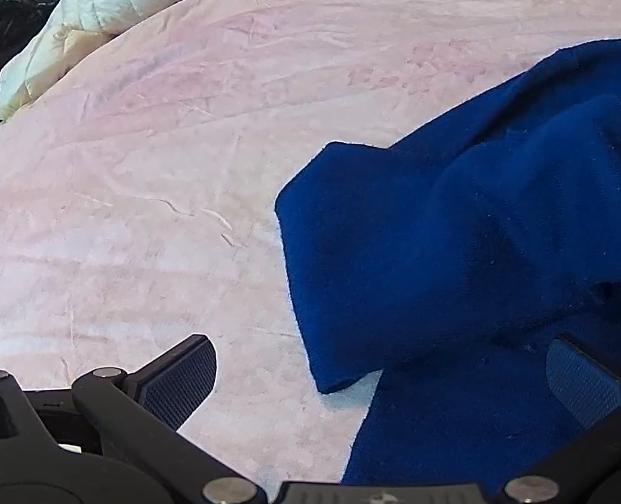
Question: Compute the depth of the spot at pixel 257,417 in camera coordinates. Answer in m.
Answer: roughly 0.194 metres

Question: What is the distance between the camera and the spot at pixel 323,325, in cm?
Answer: roughly 19.8 centimetres

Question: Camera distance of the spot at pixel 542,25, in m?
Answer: roughly 0.351 metres

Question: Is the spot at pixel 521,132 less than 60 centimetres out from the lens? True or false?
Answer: true

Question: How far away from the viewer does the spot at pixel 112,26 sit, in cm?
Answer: roughly 67.3 centimetres

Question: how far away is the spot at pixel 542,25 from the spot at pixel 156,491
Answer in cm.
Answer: roughly 41.1 centimetres

